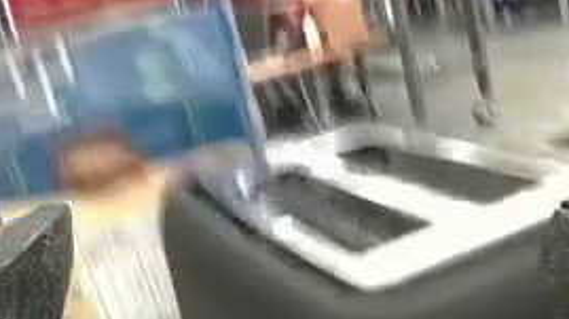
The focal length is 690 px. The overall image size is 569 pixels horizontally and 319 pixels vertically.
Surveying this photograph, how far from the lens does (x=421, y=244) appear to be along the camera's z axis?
0.199 m

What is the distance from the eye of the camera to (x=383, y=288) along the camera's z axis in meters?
0.188

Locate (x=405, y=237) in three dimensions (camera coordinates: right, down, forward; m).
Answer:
(0.035, 0.023, 0.208)

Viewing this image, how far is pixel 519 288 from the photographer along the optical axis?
0.620 ft

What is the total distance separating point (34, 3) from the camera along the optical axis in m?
3.824

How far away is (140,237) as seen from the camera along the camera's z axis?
52.1 centimetres

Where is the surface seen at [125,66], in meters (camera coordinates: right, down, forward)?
(-0.115, -0.067, 0.485)

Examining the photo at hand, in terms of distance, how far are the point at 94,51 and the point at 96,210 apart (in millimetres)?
119

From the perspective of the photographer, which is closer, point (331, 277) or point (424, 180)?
point (331, 277)

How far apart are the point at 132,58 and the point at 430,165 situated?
0.280m

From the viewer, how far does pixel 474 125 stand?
379.3 cm

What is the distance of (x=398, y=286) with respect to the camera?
0.612 ft

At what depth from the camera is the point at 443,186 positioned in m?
0.243

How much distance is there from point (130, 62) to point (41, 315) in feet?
1.346

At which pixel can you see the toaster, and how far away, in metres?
(405,279), 0.187 metres
